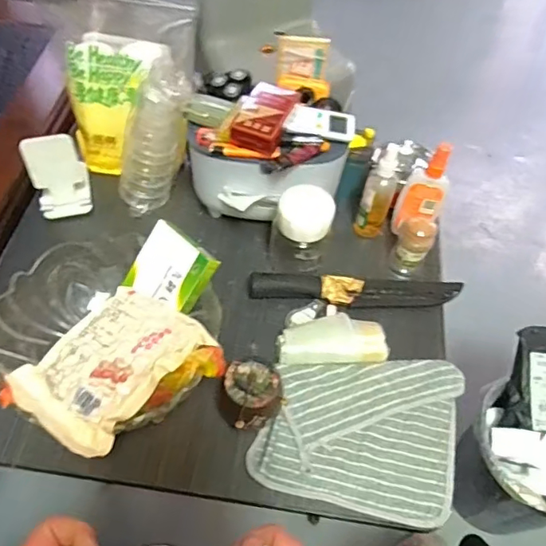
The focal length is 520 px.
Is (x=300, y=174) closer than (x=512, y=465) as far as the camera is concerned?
Yes

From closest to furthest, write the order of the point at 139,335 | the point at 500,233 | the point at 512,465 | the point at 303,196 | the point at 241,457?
the point at 139,335
the point at 241,457
the point at 303,196
the point at 512,465
the point at 500,233

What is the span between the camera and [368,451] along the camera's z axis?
1.812ft

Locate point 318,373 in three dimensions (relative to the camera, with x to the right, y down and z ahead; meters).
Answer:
(0.054, 0.120, 0.604)

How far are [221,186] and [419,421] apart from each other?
0.376 m

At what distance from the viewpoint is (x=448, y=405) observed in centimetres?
59.3

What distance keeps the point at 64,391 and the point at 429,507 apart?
15.02 inches

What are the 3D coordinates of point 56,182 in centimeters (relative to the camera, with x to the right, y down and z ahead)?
(-29.8, -12.3, 72.2)

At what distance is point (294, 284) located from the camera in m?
0.657

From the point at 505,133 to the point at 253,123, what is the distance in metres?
1.446

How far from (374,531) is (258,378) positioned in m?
0.613

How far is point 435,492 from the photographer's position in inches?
20.77

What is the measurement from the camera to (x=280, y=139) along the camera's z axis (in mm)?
642

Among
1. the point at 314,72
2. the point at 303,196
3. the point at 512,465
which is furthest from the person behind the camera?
the point at 512,465

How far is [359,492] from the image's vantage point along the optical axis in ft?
1.723

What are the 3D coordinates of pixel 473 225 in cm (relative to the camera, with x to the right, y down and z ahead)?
(54.0, -12.3, 143.2)

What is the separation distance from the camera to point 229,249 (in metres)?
0.726

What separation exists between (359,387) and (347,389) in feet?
0.048

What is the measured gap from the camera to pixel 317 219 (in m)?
0.629

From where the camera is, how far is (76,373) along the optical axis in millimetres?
477

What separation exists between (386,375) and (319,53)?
0.416m

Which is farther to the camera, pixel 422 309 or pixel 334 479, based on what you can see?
pixel 422 309
